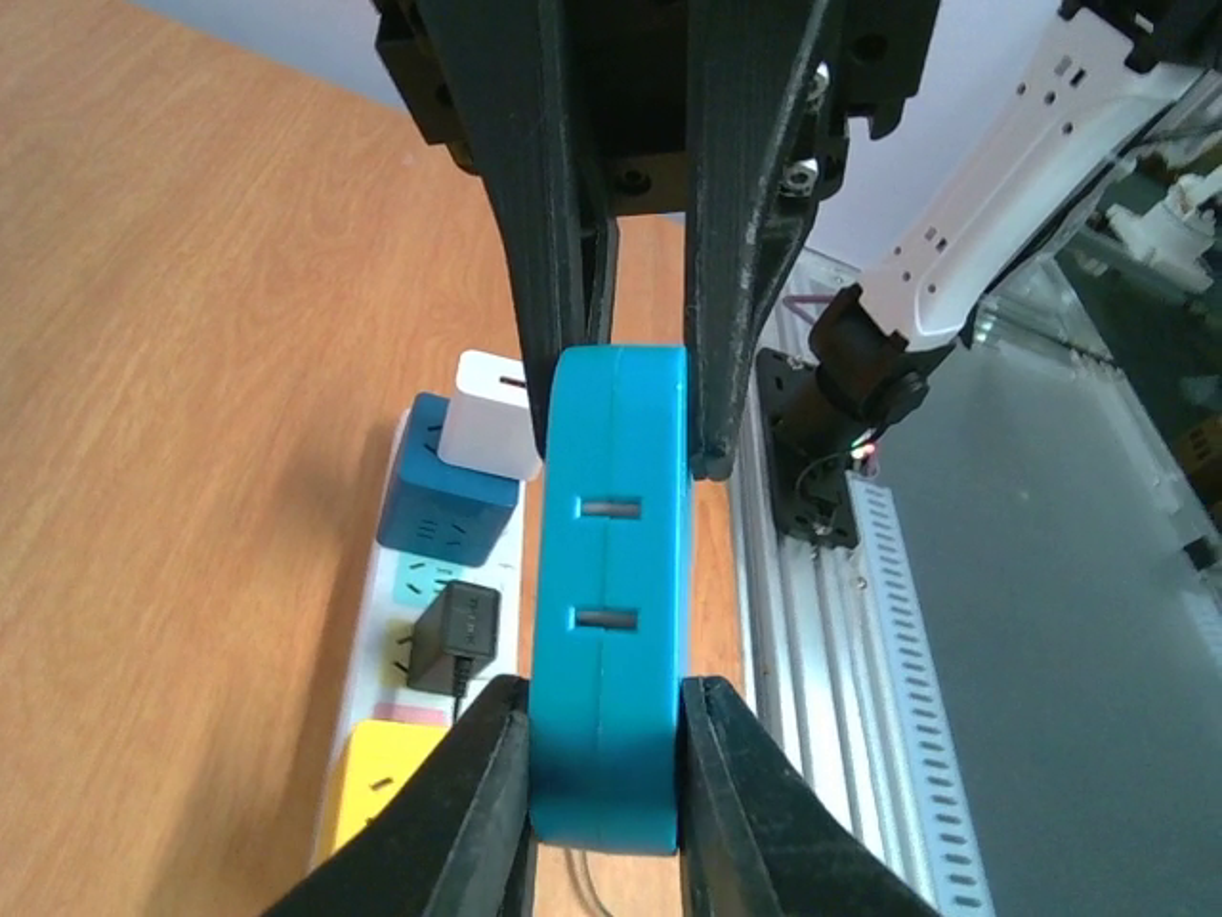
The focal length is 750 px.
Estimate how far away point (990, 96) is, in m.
0.72
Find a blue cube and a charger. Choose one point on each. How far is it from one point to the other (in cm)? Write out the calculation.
Blue cube: pixel (447, 514), depth ≈ 36.2 cm
Charger: pixel (455, 631), depth ≈ 31.9 cm
Gap across the image ≈ 4.8 cm
Depth gap = 36.2 - 31.9 = 4.3 cm
Straight-line distance = sqrt(gap across the image^2 + depth gap^2) = sqrt(4.8^2 + 4.3^2) = 6.4 cm
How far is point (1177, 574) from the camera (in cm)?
73.3
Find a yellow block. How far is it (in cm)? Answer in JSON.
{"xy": [384, 753], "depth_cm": 26.9}
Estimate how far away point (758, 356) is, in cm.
66.0
